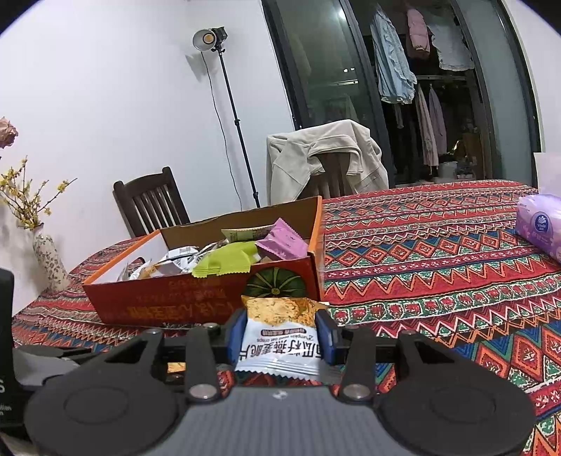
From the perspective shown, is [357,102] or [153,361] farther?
[357,102]

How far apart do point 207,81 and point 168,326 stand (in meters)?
1.894

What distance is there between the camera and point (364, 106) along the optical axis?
1.683 meters

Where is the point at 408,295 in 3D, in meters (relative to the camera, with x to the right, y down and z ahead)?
(0.127, 0.041, 0.235)

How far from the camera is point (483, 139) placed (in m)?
2.451

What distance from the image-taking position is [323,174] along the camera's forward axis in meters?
1.150

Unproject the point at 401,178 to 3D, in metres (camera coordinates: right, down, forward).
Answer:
(1.506, -0.943, 2.915)

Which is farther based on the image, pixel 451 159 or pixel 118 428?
pixel 451 159

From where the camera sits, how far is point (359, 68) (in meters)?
1.535

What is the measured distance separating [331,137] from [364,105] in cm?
96.5

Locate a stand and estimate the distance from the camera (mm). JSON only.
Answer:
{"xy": [210, 37], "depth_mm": 1307}

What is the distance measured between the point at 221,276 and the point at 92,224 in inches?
33.37

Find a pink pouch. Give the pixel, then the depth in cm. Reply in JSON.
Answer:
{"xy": [282, 242], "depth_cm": 29.9}

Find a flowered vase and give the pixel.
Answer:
(49, 260)

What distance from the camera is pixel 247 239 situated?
29.7 centimetres

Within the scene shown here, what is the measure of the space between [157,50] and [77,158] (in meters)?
0.988

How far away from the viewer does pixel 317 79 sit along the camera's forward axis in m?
1.673

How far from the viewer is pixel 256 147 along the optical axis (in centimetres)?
177.4

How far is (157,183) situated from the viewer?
44.11 inches
